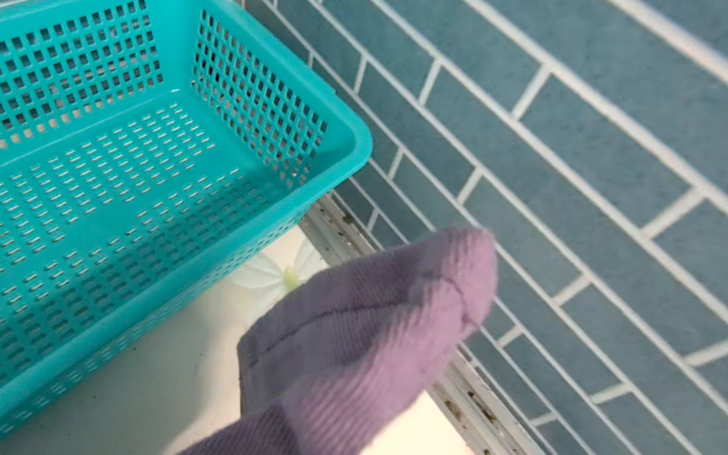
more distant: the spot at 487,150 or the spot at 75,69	the spot at 75,69
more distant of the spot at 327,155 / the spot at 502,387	the spot at 502,387
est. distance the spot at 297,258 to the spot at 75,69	9.8 in
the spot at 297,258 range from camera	15.5 in
